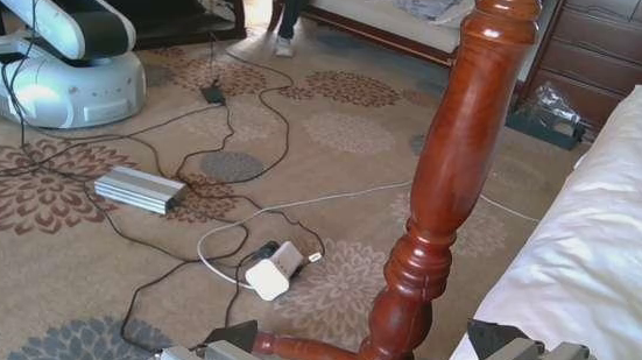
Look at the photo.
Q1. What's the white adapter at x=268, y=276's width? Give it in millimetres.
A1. 93 mm

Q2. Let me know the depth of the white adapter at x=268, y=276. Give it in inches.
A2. 48.1 in

